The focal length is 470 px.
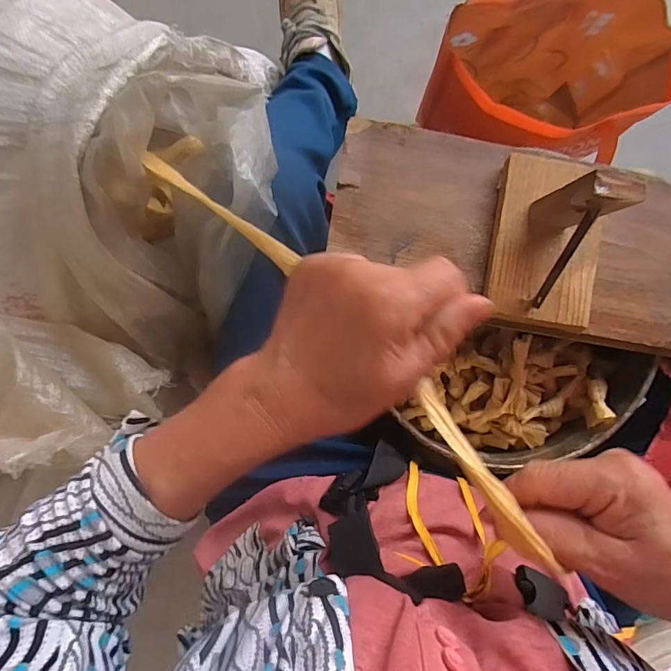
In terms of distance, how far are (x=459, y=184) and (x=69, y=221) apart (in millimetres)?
345

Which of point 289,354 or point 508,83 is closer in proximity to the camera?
point 289,354

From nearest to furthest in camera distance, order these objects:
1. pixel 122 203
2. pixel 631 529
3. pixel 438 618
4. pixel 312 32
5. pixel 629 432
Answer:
pixel 631 529
pixel 438 618
pixel 122 203
pixel 629 432
pixel 312 32

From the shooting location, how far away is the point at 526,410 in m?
0.461

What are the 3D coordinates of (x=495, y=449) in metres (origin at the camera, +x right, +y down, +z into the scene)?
(0.172, 0.122, 0.492)

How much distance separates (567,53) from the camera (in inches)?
25.89

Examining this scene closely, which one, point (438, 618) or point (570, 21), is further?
point (570, 21)

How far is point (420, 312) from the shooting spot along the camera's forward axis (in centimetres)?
20.7

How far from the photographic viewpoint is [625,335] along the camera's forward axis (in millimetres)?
421

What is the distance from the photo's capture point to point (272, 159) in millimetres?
417

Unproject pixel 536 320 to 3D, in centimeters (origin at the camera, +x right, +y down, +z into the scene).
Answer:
(17.1, -1.2, 39.2)

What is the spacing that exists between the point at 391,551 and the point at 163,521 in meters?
0.166

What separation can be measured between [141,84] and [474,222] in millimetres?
290

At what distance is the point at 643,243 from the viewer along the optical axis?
43.1 cm

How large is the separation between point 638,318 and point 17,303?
1.974ft

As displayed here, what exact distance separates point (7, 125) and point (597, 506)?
552 mm

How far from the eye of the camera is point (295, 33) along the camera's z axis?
2.239 feet

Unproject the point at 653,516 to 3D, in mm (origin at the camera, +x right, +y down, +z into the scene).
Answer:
(150, 85, 214)

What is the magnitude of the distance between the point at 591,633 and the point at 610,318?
27.2cm

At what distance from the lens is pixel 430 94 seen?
618 millimetres

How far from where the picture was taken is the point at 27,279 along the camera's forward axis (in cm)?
47.4

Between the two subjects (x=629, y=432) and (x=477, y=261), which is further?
(x=629, y=432)

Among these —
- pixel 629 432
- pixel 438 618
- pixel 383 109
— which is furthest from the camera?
pixel 383 109
